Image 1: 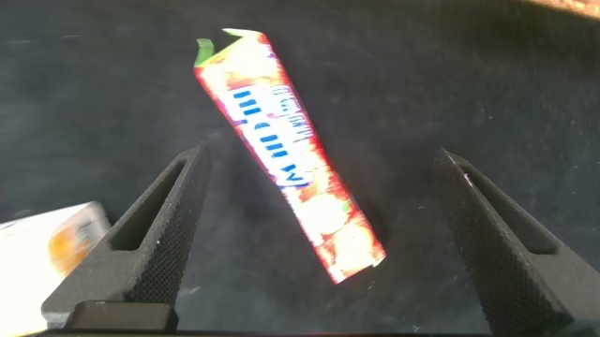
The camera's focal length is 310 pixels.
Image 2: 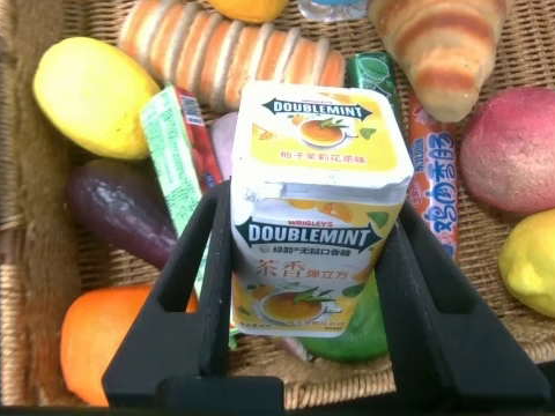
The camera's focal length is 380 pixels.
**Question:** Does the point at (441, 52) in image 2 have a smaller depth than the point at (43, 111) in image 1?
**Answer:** no

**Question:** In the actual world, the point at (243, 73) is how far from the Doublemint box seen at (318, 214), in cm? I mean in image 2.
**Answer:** approximately 15.5 cm

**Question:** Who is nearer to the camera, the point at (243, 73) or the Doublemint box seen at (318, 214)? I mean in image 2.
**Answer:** the Doublemint box seen at (318, 214)

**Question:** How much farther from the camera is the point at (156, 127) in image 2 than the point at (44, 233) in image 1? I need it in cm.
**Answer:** 7.6 cm

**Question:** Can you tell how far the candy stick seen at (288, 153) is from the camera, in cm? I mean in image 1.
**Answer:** approximately 13.0 cm

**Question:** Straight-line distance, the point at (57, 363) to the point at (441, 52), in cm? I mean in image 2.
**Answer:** approximately 25.8 cm

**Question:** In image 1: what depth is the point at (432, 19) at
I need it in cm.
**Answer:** approximately 13.6 cm

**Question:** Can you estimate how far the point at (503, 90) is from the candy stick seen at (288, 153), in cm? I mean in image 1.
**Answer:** approximately 11.1 cm

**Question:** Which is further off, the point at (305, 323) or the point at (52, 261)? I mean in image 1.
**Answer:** the point at (305, 323)

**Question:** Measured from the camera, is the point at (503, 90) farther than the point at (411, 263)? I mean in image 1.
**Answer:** no

